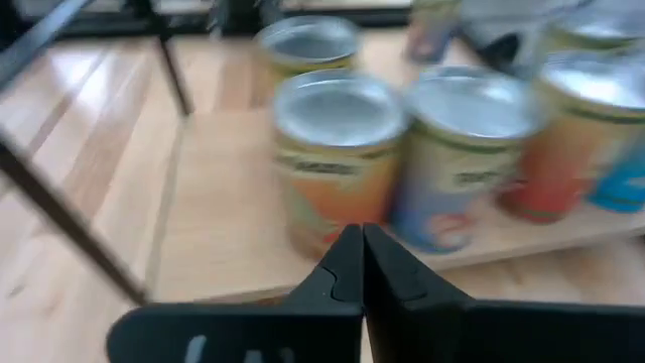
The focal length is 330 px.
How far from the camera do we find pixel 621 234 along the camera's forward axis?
0.789 ft

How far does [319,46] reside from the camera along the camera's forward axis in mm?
215

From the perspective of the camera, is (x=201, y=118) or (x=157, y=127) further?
(x=157, y=127)

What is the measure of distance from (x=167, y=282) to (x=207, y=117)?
0.175 metres

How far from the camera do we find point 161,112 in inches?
15.91

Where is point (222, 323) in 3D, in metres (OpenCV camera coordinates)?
(-0.011, 0.014, 0.034)

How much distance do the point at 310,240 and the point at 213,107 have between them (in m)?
0.287

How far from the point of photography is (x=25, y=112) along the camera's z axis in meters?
0.397

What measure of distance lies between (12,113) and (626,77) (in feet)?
1.962

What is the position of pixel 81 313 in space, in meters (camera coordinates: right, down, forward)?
(-0.172, 0.092, 0.228)

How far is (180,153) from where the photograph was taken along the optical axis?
284 millimetres

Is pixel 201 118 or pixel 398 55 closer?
pixel 201 118

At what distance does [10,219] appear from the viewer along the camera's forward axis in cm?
28.4

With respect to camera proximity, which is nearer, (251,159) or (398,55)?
(251,159)

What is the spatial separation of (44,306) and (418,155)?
0.276 meters

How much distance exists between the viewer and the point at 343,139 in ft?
0.475

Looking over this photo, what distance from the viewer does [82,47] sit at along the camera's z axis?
0.527m

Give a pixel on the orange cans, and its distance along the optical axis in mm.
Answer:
(338,151), 143 mm
